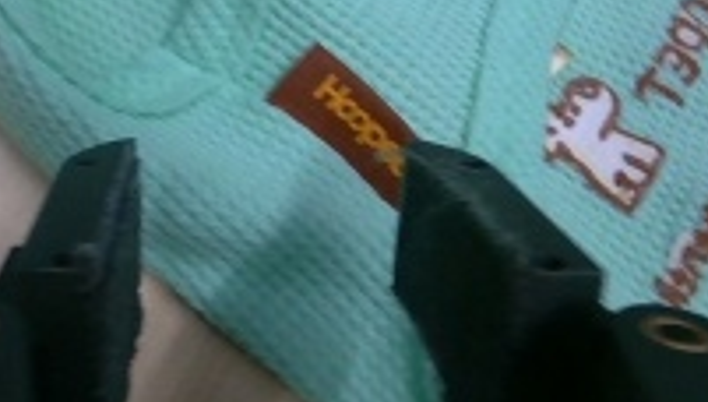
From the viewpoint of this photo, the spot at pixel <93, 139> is 10.4 centimetres away.
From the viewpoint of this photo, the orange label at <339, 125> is 11.7 centimetres away.
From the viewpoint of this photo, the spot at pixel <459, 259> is 8.5 centimetres away.
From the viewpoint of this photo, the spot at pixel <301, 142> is 11.6 centimetres away.
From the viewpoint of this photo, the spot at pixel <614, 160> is 14.4 centimetres away.
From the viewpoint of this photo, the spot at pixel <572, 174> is 13.7 centimetres away.
